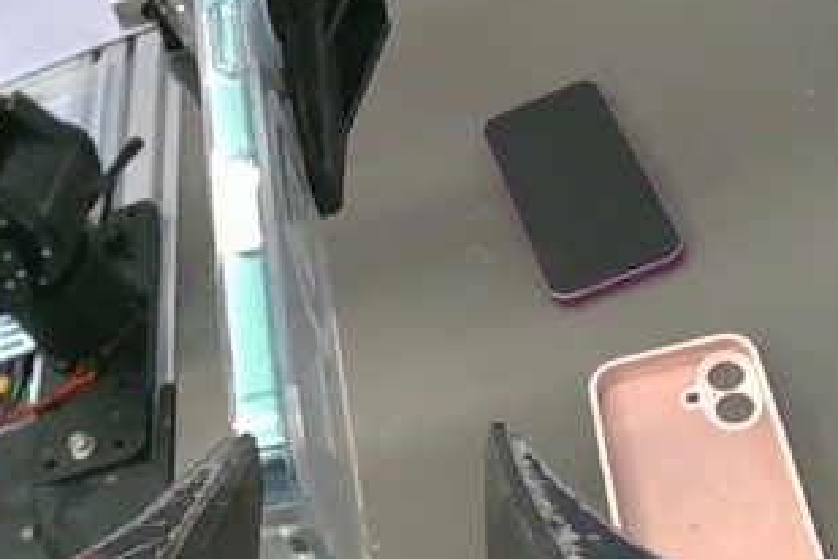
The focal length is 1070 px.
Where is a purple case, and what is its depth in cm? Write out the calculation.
Position in the image: (584, 188)
Edge pixels: (520, 217), (640, 168)
Apparent span = √((640 − 520)² + (217 − 168)²) = 130 px
Physical span ≈ 6.8 cm
Distance = focal length × physical span ÷ apparent span = 1070 × 6.8 ÷ 130 = 56.0 cm
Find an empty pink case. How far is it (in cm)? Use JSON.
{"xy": [714, 484], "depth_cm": 44.1}
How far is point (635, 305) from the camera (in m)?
0.514
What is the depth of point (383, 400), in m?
0.530
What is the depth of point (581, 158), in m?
0.575
